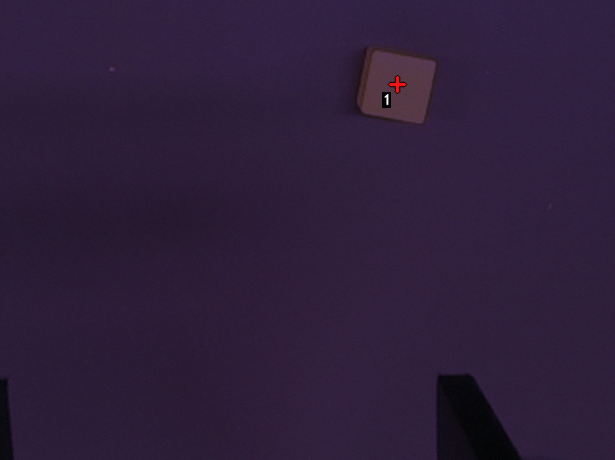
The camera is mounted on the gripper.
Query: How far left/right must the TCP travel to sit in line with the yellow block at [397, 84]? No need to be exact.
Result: Right 11 centimeters
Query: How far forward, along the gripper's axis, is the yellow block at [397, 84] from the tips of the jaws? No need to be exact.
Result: Approx. 40 centimeters
